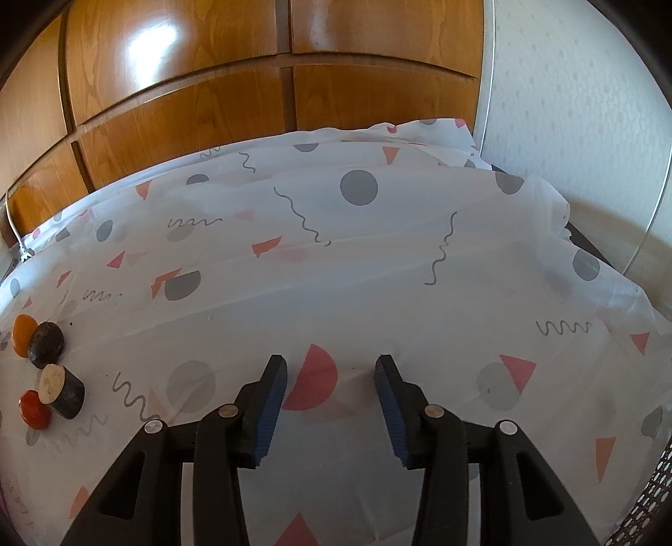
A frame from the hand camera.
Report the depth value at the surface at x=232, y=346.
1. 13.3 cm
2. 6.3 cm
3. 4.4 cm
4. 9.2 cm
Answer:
1.
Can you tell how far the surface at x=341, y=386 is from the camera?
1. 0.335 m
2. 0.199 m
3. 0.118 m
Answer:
3.
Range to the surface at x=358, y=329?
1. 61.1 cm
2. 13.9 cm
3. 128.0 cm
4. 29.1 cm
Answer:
2.
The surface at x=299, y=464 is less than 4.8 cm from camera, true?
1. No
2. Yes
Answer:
1.
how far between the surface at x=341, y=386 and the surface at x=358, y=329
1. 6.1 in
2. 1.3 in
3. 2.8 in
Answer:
2.
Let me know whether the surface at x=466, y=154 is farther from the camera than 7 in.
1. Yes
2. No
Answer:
1.
